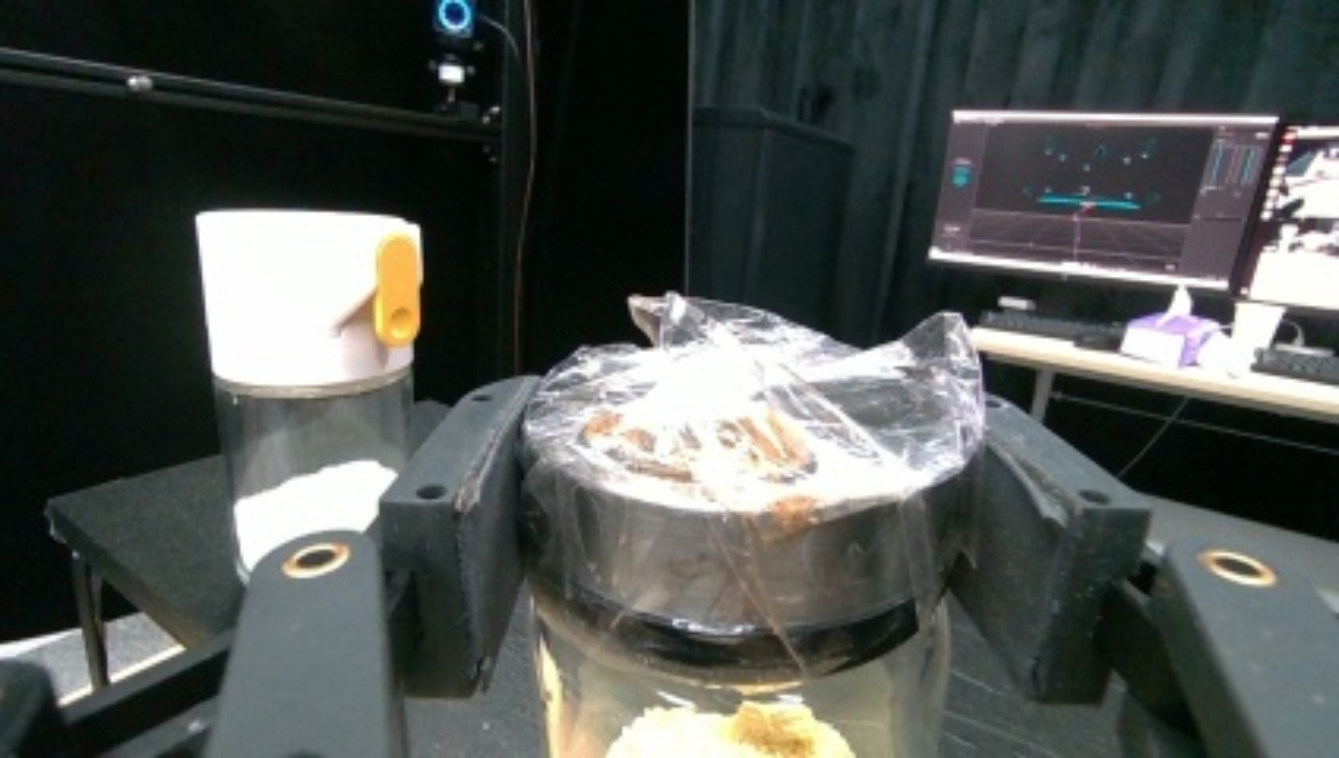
### Edge to edge, how wide is the monitor at column 1084, row 197? [cm] Return JSON.
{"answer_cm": 34.5}

### The monitor at column 1084, row 197 and the white-lidded canister: which is further from the camera? Return JSON.
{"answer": "monitor"}

### How far is the monitor at column 1084, row 197 located from the white-lidded canister at column 307, row 273? [cm] Return JSON.
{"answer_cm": 168.9}

